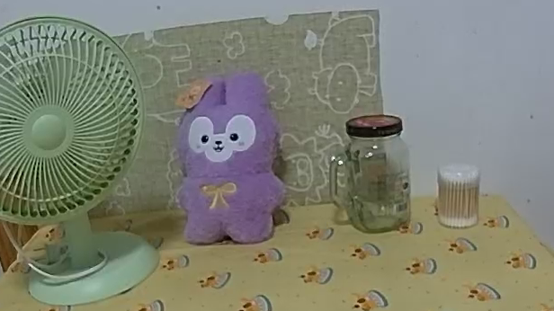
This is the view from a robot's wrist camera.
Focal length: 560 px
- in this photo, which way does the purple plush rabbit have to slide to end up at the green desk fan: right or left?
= left
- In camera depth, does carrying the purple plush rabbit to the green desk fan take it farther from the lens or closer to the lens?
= closer
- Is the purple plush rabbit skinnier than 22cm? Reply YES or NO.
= YES.
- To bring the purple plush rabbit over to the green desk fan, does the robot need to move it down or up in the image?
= up
